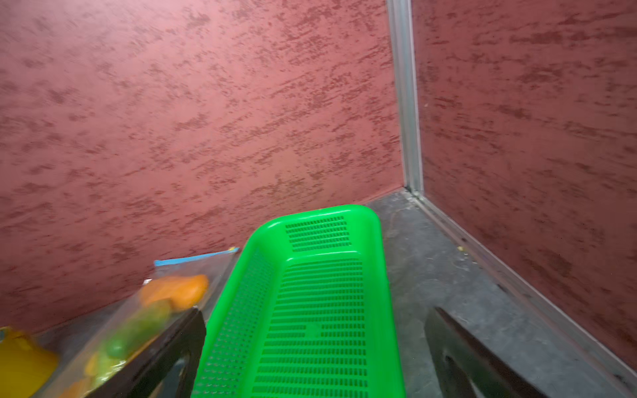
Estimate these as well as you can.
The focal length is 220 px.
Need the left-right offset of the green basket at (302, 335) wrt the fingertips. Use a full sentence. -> The horizontal offset in the image from the tool tip to the green basket is 23 millimeters to the left.
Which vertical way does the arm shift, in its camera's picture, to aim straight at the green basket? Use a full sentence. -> For pointing at the green basket, the required shift in the wrist image is down.
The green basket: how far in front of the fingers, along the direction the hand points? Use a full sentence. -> Only counting the approach direction, the green basket is forward of the fingertip plane by 174 millimeters.
